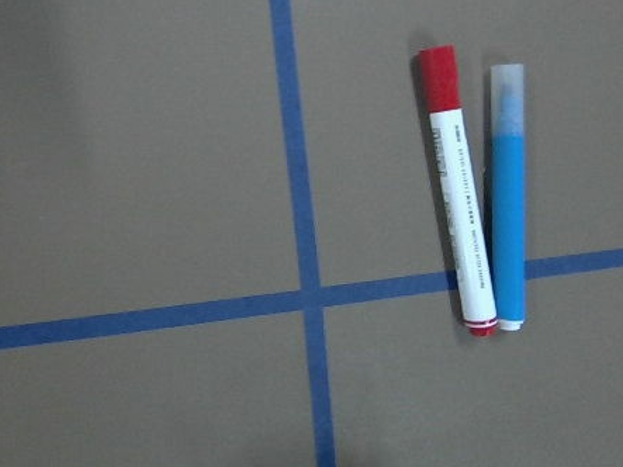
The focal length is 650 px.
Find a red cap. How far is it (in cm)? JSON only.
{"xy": [438, 61], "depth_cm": 31.1}
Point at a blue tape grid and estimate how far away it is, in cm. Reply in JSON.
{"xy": [312, 298], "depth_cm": 31.7}
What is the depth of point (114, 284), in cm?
29.7
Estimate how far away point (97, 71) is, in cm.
29.1
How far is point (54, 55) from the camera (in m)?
0.287
